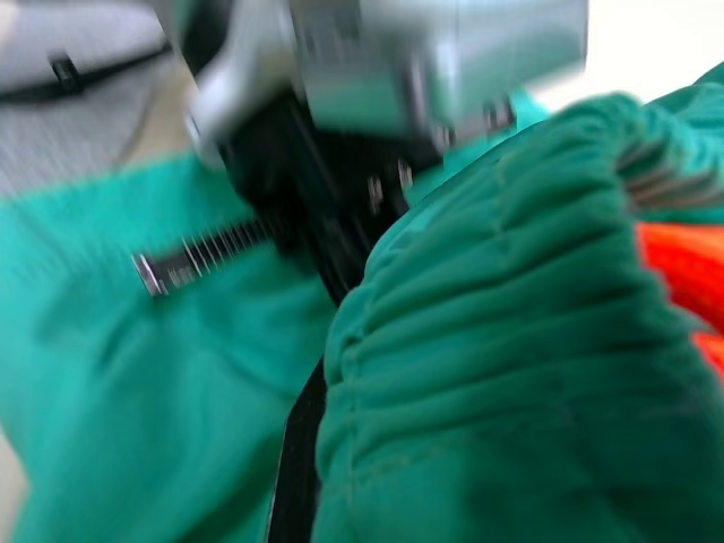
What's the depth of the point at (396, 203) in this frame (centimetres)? 12.4 cm
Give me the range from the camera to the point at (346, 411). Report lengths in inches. 2.4 in
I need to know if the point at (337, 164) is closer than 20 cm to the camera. yes
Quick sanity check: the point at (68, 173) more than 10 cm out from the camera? yes
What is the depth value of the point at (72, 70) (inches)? 9.2 in
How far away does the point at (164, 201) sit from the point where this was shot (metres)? 0.170 m
